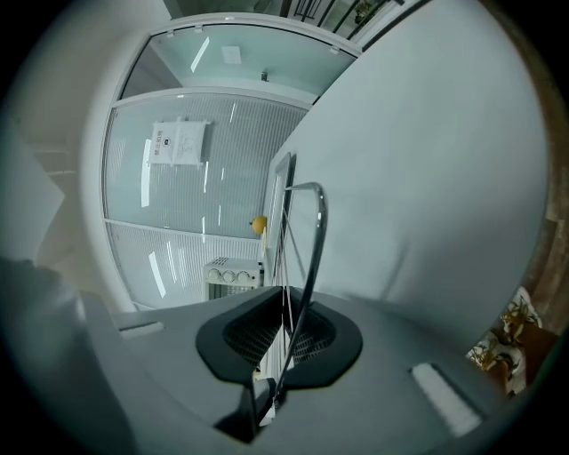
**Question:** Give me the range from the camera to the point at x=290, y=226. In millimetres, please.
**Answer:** 247 mm.

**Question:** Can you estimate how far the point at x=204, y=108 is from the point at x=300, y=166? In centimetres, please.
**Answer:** 103.7 cm.

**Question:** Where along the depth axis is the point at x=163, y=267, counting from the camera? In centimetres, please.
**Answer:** 93.9 cm.

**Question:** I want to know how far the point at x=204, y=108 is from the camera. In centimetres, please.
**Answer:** 68.4 cm.

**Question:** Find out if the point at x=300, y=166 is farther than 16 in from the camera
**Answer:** No.

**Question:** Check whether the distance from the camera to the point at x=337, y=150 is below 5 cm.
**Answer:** No.

